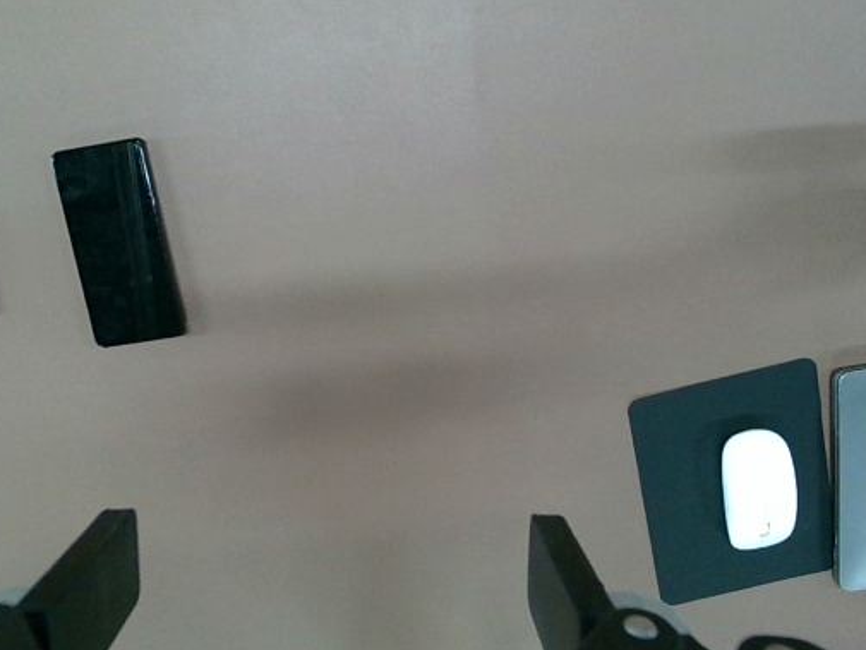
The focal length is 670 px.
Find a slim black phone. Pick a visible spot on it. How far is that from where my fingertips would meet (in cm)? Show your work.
Where the fingertips would meet: at (335, 528), depth ≈ 16.4 cm
Slim black phone: at (103, 179), depth ≈ 50.1 cm
Forward = object depth - fingertip depth = 50.1 - 16.4 = 33.7 cm
Right of the fingertips ≈ -19.7 cm
Down from the fingertips ≈ -13.6 cm
Straight-line distance = sqrt(forward^2 + right^2 + down^2) = sqrt(33.7^2 + (-19.7)^2 + (-13.6)^2) = 41.3 cm
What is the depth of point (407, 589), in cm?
58.9
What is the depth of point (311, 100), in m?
0.501
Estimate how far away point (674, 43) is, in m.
0.497
